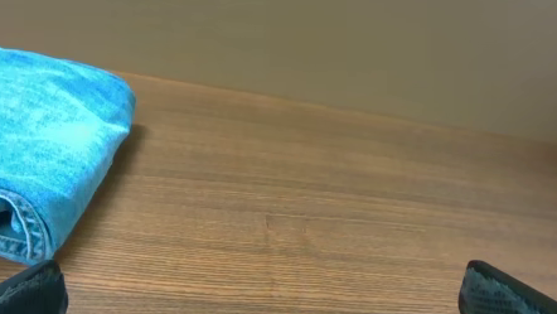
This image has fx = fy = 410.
### I'd like the distance from the camera to the point at x=117, y=30. (Unit: centimeters) Just the number.
54.5

### I'd like the distance from the camera to the point at x=345, y=116. (Unit: centimeters) Just the number.
63.0

### I'd like the distance from the camera to the point at x=431, y=5. (Unit: centimeters) Just the number.
57.4

### I'd like the distance from the camera to the point at x=298, y=125. (Unit: centimeters) Just the number.
56.7

